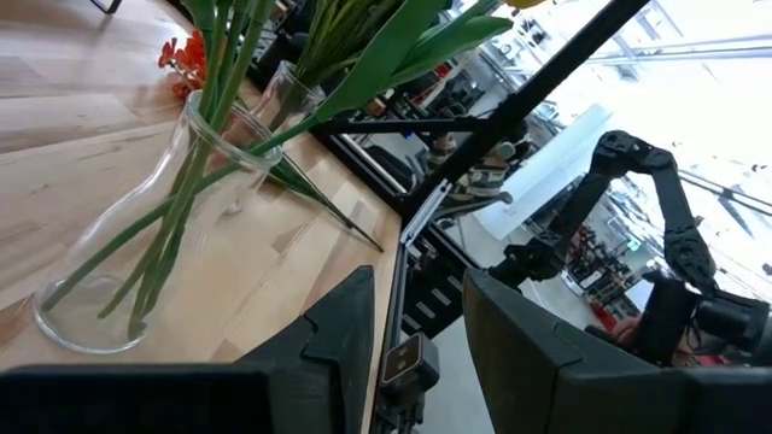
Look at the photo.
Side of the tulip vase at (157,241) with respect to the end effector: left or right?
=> left
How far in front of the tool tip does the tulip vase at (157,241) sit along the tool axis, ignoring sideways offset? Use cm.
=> about 7.6 cm
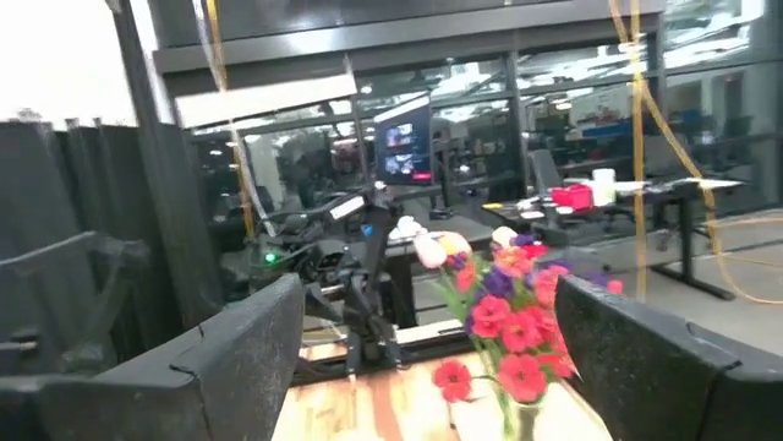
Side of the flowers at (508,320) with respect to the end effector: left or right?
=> right
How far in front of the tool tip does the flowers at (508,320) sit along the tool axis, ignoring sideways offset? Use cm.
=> about 22.3 cm
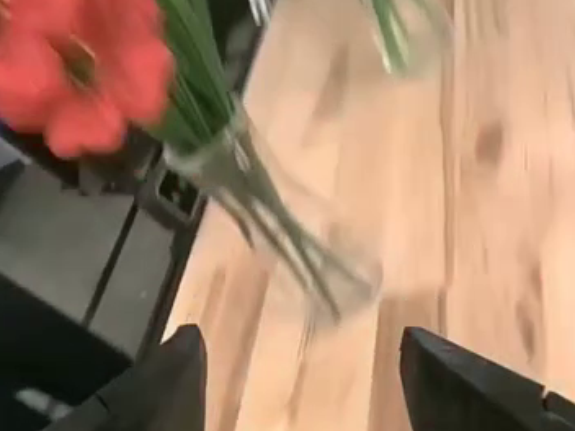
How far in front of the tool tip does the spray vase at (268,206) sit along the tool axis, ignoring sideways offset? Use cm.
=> about 17.3 cm
